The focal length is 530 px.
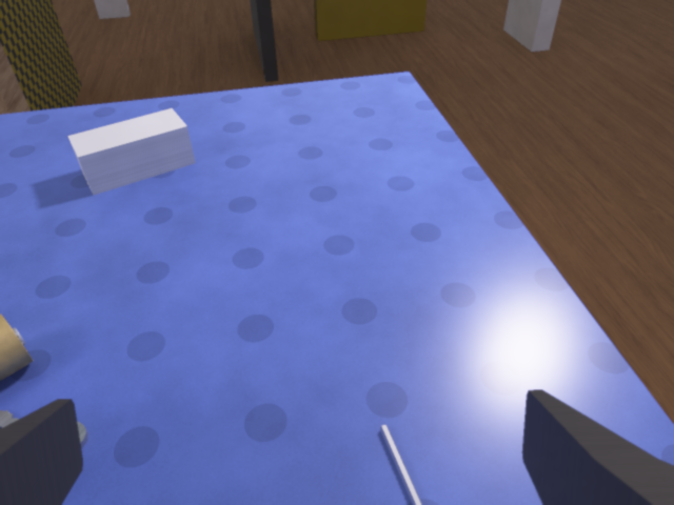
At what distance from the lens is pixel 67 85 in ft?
7.417

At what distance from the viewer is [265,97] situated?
450 millimetres

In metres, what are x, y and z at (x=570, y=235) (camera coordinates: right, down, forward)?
(0.699, -0.052, 1.578)

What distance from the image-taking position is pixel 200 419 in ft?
0.726

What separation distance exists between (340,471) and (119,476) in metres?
0.086

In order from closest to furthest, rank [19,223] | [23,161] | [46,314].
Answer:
[46,314] → [19,223] → [23,161]

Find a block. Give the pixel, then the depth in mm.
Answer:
[133, 150], 344 mm

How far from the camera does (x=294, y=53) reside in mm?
2711

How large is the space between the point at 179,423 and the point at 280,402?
43 mm

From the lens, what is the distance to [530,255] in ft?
0.961

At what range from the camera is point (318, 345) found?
0.249 meters

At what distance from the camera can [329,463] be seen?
0.205m

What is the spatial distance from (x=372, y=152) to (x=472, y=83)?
7.233 ft

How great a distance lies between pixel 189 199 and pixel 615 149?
197.7 centimetres

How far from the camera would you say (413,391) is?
22.9 centimetres

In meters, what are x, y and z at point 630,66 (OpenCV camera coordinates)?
(1.386, -0.878, 2.486)

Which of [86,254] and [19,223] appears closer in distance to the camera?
[86,254]

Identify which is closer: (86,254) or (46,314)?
(46,314)
